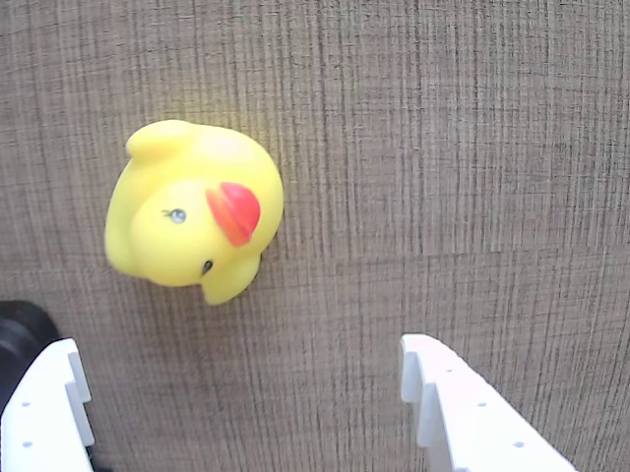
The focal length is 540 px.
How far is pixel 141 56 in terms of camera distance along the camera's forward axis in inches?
4.24

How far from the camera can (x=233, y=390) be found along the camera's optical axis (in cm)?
14.6

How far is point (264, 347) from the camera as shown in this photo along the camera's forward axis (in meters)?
0.139

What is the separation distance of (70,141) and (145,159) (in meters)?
0.030

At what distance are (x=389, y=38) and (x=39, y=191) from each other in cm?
9.5

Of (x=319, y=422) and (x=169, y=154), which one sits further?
(x=319, y=422)

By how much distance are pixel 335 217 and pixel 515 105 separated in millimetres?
49

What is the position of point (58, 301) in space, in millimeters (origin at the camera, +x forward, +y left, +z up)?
(132, 85, -20)

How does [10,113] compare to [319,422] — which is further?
[319,422]

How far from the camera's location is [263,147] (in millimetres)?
118

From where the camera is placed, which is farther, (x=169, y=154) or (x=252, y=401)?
(x=252, y=401)

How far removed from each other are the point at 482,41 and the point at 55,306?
13.4 cm

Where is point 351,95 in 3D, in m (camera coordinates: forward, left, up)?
(0.114, 0.001, 0.030)

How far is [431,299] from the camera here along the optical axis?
5.33 inches

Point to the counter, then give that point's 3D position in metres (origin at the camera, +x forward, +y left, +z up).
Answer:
(443, 147), at (0.120, -0.020, 0.019)

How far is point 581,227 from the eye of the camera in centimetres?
12.9

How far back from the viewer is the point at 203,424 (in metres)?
0.152

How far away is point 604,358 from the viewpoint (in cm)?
14.8
